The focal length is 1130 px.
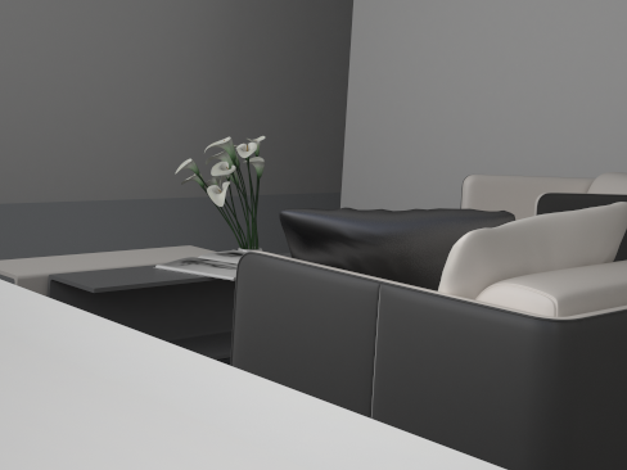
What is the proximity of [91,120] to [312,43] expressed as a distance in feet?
7.58

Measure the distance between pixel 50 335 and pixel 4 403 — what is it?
381 millimetres

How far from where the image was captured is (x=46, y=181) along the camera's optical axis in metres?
8.62

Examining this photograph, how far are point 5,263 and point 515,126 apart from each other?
4.03 metres

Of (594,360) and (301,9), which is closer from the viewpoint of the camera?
(594,360)

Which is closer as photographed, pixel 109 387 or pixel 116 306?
pixel 109 387

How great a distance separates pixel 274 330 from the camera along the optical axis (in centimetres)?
262

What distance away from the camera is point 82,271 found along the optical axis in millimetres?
4210

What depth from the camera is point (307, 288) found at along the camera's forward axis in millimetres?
2538

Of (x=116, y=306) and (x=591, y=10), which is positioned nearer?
(x=116, y=306)

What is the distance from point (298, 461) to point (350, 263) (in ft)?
6.22

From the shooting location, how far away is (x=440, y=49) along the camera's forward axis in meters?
7.84

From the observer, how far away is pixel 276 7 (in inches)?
385

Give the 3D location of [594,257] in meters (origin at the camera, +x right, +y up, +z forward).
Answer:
(0.62, -0.05, 2.48)

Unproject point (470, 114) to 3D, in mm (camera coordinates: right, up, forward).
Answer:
(1074, 816, 7655)

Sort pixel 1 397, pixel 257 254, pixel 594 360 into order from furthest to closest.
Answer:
pixel 257 254 > pixel 594 360 > pixel 1 397

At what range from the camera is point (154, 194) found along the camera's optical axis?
926cm

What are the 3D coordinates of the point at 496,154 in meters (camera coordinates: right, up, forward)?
(1.22, 0.53, 7.51)

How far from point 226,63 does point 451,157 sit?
8.43 feet

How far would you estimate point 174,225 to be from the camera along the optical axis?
780 centimetres

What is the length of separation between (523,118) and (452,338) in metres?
5.27

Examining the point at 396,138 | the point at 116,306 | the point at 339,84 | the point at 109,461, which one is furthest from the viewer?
the point at 339,84

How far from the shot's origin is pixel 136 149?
9.08 meters
